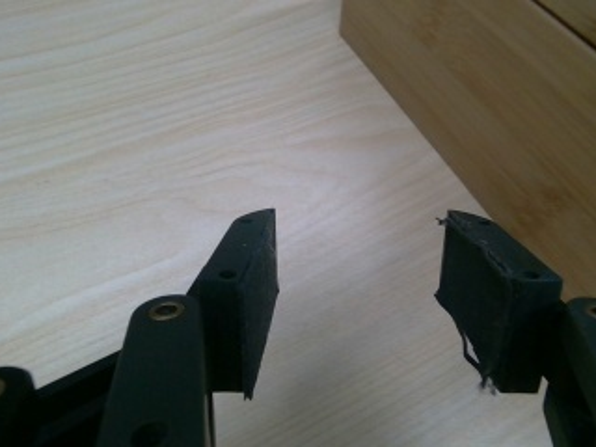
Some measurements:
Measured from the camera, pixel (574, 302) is 68 millimetres away.
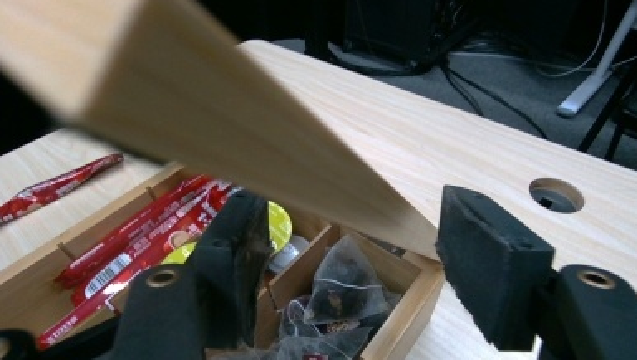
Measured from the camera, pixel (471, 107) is 1594 millimetres away.
